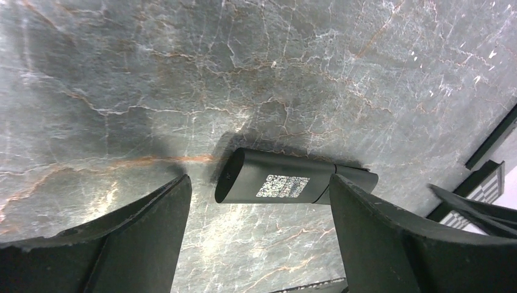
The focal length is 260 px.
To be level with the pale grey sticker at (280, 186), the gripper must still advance 0.011 meters.
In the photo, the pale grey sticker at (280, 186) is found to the right of the gripper.
